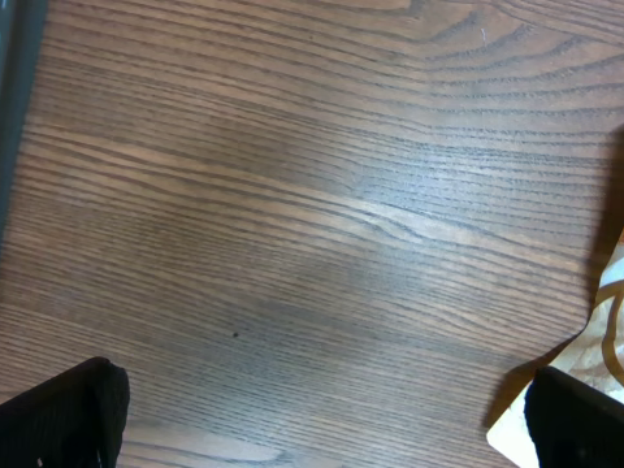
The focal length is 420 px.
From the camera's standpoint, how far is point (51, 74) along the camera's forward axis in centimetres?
25.2

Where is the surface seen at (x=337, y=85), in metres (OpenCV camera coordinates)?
(0.015, -0.087, 0.247)

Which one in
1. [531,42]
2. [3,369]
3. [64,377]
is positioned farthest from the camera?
[3,369]

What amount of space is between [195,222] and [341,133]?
0.10m

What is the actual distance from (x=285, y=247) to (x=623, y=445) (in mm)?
201

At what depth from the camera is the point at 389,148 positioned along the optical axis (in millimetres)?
248

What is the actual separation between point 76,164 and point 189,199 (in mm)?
71

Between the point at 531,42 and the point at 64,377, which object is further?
the point at 531,42

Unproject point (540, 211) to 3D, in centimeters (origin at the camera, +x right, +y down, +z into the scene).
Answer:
(13.6, -1.4, 24.8)

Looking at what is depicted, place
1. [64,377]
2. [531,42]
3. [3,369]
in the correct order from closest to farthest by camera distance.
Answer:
[64,377]
[531,42]
[3,369]

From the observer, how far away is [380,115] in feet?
0.81

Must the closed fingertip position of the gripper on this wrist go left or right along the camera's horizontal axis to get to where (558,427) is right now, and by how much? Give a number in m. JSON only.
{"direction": "right", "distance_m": 0.048}

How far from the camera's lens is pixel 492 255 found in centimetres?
25.0

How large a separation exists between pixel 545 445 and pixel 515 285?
0.18 metres

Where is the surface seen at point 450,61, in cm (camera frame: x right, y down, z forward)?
(8.1, -10.1, 24.4)

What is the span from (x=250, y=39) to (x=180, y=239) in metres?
0.12

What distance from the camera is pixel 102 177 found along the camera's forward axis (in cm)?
25.5

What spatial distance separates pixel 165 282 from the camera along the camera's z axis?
0.26 meters

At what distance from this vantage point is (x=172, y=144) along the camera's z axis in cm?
25.2

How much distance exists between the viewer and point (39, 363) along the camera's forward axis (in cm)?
26.3

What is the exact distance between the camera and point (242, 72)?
248 millimetres

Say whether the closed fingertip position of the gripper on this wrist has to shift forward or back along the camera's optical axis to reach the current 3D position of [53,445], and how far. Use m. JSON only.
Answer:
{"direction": "back", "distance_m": 0.019}

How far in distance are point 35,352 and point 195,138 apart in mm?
166

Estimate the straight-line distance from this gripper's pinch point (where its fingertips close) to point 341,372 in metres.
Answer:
0.17

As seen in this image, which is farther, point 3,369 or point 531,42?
point 3,369

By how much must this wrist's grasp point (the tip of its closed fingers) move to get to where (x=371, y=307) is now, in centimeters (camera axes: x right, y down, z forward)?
(3.4, 1.0, 15.9)
